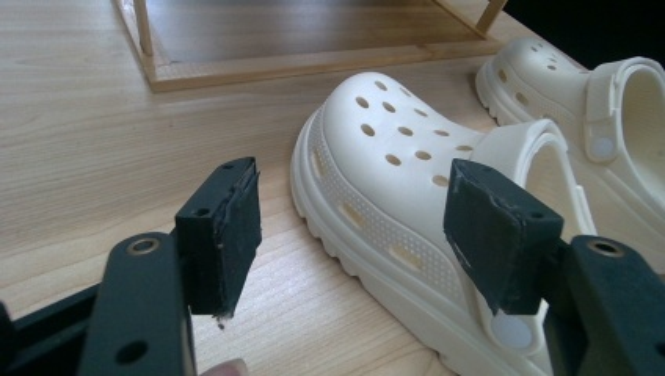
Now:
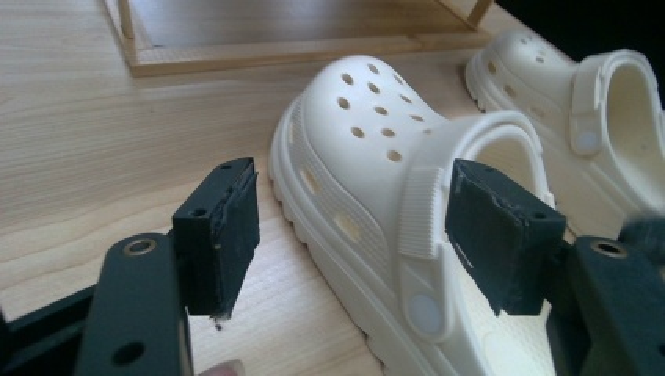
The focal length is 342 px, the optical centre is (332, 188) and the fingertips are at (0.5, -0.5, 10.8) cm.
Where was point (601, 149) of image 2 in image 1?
[617, 156]
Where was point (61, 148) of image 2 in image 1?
[86, 163]
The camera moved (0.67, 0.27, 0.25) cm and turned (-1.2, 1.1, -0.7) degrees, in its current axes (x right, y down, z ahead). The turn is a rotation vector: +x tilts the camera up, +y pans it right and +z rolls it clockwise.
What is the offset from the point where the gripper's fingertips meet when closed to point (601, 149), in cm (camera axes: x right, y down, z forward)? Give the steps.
Match in image 1: (617, 156)
Lens distortion: small
With the camera's turn undone = (617, 156) rotated by (1.2, -1.1, 0.7) degrees = (607, 153)
Shift in x = 607 - 601 = 6 px, too small to triangulate
Depth ≈ 25.9 cm
Right of the camera ≈ 20.6 cm
Down from the camera ≈ -3.0 cm
From the fingertips = (right, down, depth) - fingertips = (20.6, -3.0, 25.9) - (0.5, -0.5, 10.8) = (20.1, -2.5, 15.1) cm
Is that point where the fingertips would close? no
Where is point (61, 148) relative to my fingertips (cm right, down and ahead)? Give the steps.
Match in image 1: (86, 163)
Lens distortion: small
With the camera's turn undone = (86, 163) rotated by (1.2, -1.1, 0.7) degrees = (76, 152)
Shift in x = 76 - 61 = 15 px
Pixels from centre = 76 - 332 = -256 px
Depth = (focal length * move right - pixels from centre * move ahead) / shift = (342 * 0.67 - (-256) * 0.25) / 15 = (229.14 - (-64)) / 15 = 293.14 / 15 = 19.5 cm
Right of the camera = (x - centre x) * depth / focal length = (61 - 332) * 19.5 / 342 = -15.5 cm
Down from the camera = (y - centre y) * depth / focal length = (148 - 188) * 19.5 / 342 = -2.3 cm
From the fingertips = (right, down, depth) - fingertips = (-15.5, -2.3, 19.5) - (0.5, -0.5, 10.8) = (-16.0, -1.8, 8.7) cm
Is that point where the fingertips would close? no
